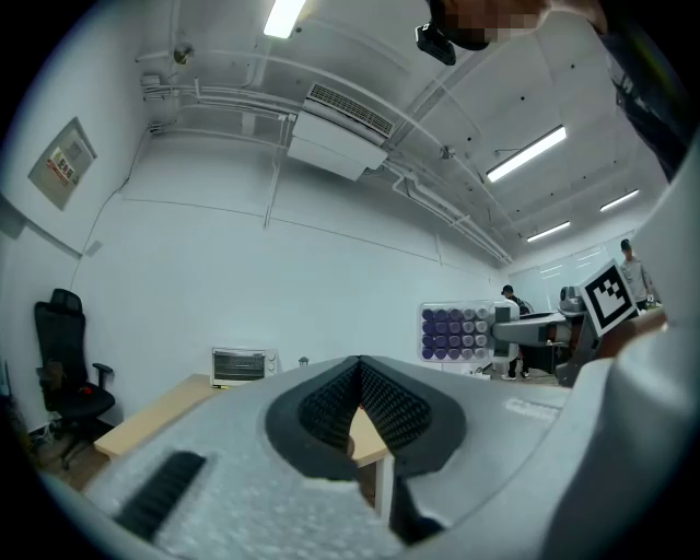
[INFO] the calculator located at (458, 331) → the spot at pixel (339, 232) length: 1.63 metres
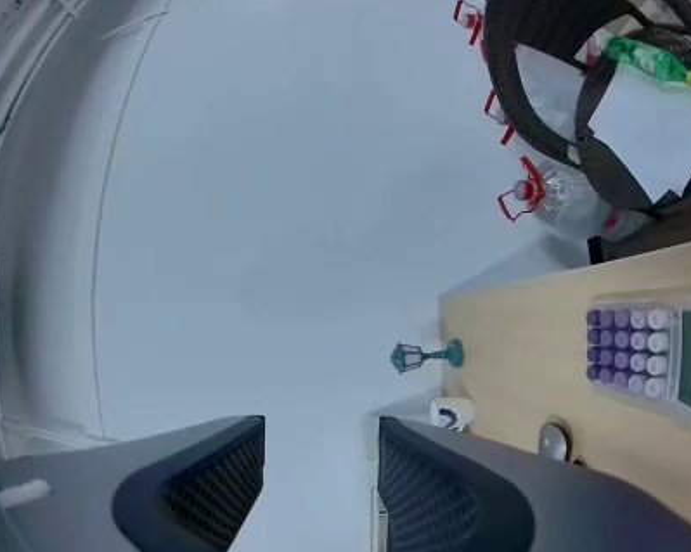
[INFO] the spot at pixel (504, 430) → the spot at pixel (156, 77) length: 1.90 metres
